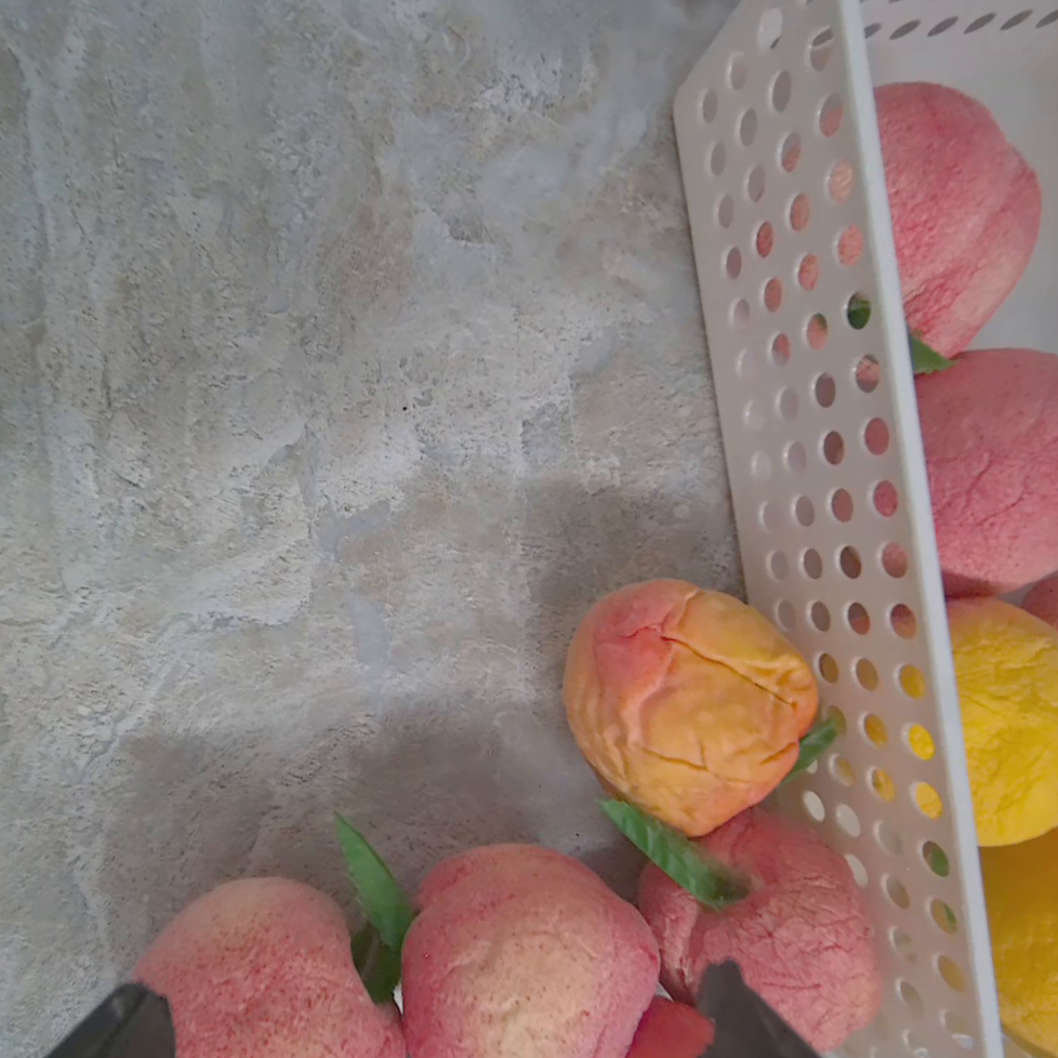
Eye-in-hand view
Q1. Poking the orange-pink peach near (529, 953) so it drifts toward the orange-yellow peach near (688, 687): left or right side, as the camera sees it?
A1. left

Q2. To slide the orange-yellow peach near (688, 687) away from the orange-pink peach near (529, 953), which way do I push it, right or left, from the camera's view?
A2. right

